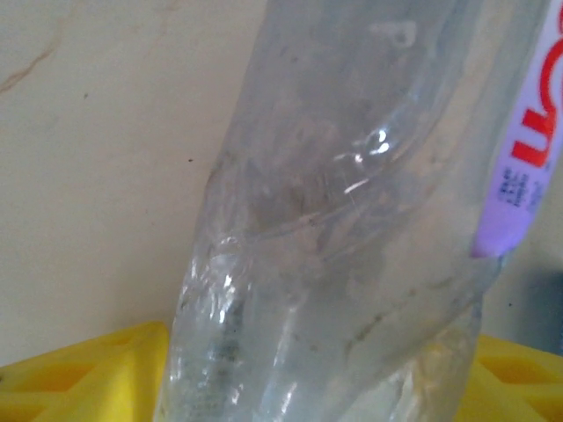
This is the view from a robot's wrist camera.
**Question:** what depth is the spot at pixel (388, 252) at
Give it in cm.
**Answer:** 9.2 cm

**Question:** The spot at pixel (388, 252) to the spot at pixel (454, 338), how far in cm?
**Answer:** 2.5 cm

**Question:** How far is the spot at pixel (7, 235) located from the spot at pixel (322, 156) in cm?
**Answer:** 8.6 cm

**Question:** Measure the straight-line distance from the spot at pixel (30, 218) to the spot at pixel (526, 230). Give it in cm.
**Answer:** 13.9 cm

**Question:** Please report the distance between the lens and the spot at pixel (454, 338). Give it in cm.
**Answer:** 7.8 cm

